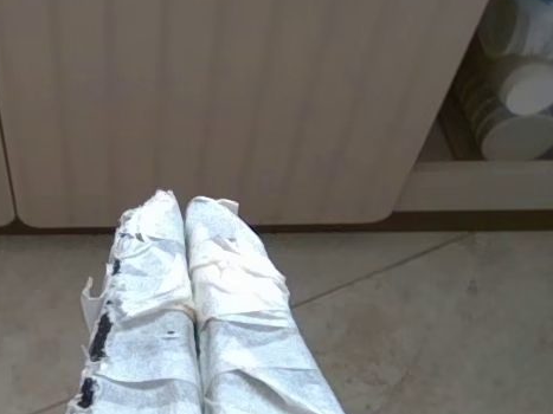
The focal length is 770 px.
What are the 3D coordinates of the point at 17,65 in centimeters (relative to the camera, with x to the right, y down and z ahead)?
(-22.5, -12.5, 65.7)

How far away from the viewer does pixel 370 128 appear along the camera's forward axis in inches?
31.25

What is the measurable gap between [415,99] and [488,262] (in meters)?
0.29

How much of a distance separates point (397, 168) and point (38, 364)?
0.43 metres

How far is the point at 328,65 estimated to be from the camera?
0.72 meters

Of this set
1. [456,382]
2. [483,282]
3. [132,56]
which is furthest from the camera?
[483,282]

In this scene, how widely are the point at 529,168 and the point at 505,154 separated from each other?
0.03m

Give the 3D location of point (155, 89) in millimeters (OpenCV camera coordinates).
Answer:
(-111, -107, 708)

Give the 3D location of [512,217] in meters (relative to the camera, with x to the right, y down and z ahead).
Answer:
(0.279, 0.015, 1.021)

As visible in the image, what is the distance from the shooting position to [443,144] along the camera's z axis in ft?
3.12

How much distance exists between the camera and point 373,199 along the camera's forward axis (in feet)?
2.91

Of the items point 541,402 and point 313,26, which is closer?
point 313,26

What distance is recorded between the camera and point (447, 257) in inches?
38.24

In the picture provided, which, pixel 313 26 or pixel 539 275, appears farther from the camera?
pixel 539 275

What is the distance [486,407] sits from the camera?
846mm

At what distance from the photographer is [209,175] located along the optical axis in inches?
32.02

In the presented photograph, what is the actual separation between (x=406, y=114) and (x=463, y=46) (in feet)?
0.28

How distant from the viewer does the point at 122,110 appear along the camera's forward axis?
72.2 cm

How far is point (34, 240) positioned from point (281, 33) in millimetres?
398

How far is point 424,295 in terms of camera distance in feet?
3.05

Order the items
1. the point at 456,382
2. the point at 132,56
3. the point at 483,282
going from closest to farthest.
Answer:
the point at 132,56 < the point at 456,382 < the point at 483,282

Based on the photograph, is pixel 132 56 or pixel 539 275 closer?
pixel 132 56
